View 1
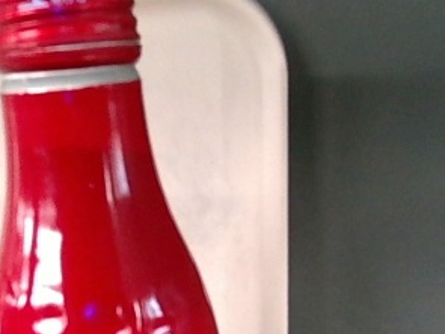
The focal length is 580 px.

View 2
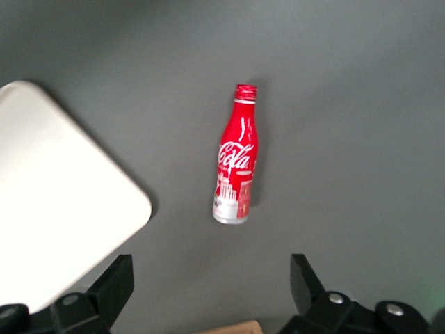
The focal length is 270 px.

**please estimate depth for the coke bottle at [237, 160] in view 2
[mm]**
356 millimetres

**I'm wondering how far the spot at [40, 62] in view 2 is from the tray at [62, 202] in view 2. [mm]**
206 millimetres

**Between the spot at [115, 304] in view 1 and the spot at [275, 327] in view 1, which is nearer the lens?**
the spot at [115, 304] in view 1

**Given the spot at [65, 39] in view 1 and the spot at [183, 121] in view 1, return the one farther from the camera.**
the spot at [183, 121] in view 1

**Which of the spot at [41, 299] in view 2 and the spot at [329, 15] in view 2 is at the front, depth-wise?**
the spot at [329, 15] in view 2

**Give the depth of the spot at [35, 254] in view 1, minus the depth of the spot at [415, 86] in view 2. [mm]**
-269 millimetres

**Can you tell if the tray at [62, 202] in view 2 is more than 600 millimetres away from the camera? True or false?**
false

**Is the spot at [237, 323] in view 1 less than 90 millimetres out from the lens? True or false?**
false

